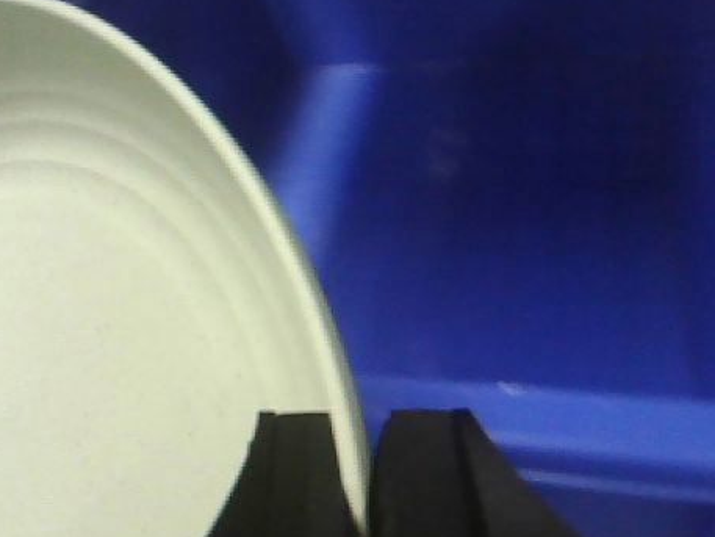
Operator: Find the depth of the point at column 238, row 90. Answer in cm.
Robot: about 59.8cm
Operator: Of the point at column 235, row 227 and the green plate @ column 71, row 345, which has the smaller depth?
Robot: the point at column 235, row 227
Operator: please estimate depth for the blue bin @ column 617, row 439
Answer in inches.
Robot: about 7.0in
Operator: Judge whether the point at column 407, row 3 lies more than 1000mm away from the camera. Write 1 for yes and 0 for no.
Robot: 0
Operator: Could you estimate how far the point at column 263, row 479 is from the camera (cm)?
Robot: about 9.5cm
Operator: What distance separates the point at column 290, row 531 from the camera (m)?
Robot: about 0.086m
